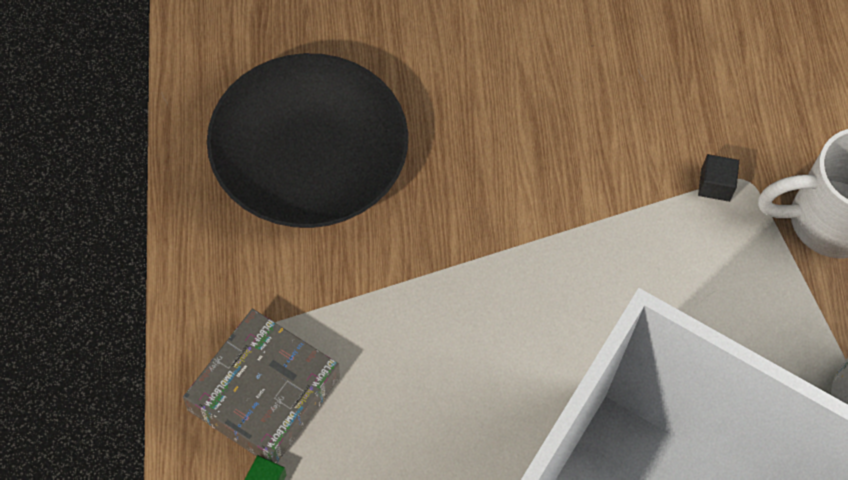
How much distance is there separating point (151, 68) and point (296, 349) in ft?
0.942

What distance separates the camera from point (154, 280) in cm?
106.5

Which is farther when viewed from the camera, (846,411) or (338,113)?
(338,113)

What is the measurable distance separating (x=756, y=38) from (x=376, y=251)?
0.372m

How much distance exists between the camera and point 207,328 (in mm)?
1050

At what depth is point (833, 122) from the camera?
1.144m

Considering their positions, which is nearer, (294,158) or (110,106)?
(294,158)

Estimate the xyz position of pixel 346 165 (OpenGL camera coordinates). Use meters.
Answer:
(-0.061, 0.058, -1.109)

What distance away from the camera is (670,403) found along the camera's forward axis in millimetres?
978

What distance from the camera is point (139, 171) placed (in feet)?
6.798

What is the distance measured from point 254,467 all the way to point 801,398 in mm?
372

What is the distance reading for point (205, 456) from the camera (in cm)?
100.7

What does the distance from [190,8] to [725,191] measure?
1.510ft

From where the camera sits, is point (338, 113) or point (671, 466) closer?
point (671, 466)

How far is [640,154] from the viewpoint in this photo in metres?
1.126

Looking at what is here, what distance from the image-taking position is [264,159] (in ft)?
3.639

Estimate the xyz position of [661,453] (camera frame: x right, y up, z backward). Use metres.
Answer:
(0.170, -0.153, -1.014)
